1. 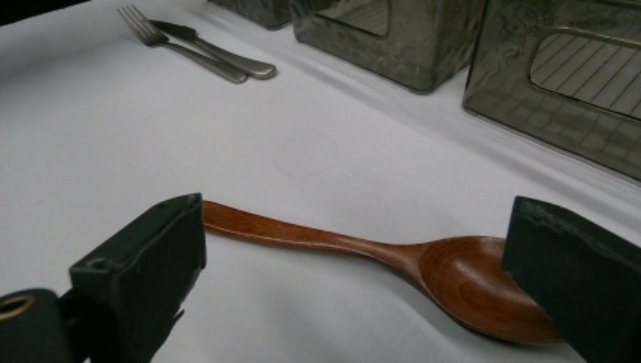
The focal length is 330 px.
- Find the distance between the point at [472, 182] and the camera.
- 168 millimetres.
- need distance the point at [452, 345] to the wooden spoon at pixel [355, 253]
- 50 millimetres.
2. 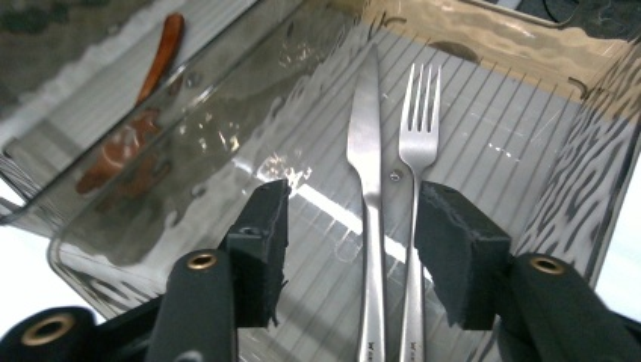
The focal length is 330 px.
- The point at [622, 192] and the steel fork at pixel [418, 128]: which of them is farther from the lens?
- The steel fork at pixel [418, 128].
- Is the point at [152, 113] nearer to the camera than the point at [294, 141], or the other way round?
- The point at [152, 113].
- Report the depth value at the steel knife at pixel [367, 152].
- 202 millimetres.
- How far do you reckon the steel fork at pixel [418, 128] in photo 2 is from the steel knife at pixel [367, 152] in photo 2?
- 39 millimetres.
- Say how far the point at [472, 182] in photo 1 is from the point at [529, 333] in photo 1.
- 80 millimetres.
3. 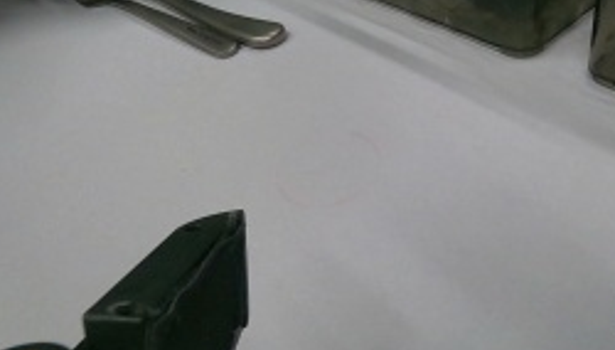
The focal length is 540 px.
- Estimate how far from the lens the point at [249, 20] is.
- 287 millimetres.
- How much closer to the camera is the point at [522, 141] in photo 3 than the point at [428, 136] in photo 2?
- 28 millimetres.
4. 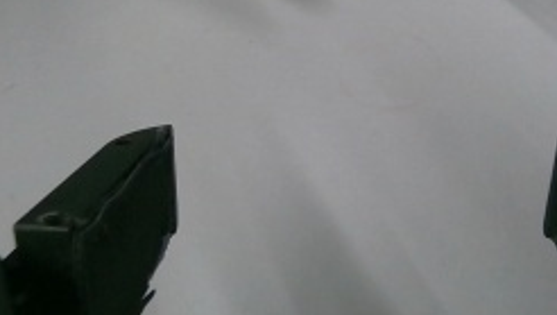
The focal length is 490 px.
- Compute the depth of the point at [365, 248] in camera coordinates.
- 152 millimetres.
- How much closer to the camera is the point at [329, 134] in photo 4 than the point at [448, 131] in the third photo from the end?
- 34 millimetres.
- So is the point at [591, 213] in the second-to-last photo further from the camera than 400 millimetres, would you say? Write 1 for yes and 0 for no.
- 0
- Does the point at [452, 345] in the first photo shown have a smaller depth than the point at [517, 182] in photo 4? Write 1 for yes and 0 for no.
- 1
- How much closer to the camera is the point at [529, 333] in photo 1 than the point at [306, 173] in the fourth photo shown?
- 63 millimetres.
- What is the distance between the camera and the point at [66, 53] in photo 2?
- 254 millimetres.
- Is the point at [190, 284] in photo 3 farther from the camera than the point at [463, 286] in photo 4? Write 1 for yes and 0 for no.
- 0
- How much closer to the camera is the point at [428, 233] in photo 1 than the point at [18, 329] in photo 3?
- 34 millimetres.
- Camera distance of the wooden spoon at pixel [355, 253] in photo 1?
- 145 millimetres.
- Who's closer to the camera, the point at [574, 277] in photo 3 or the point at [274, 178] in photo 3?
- The point at [574, 277] in photo 3.
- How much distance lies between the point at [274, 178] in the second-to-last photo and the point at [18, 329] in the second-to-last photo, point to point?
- 96 millimetres.
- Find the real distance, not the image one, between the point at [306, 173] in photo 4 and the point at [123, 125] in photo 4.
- 78 millimetres.
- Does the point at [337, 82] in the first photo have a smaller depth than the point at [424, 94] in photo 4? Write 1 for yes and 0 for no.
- 0
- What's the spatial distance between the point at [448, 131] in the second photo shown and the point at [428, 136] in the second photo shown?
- 14 millimetres.
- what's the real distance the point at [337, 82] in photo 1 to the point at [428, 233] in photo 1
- 144 millimetres.
